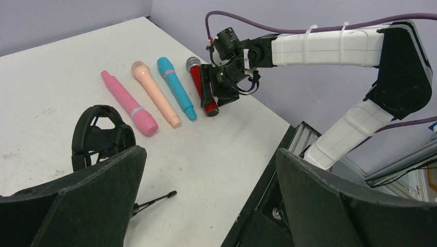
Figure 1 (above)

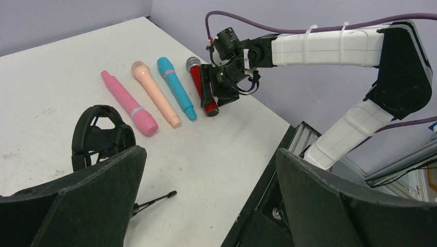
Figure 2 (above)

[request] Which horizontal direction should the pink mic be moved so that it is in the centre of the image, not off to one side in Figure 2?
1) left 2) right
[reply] 2)
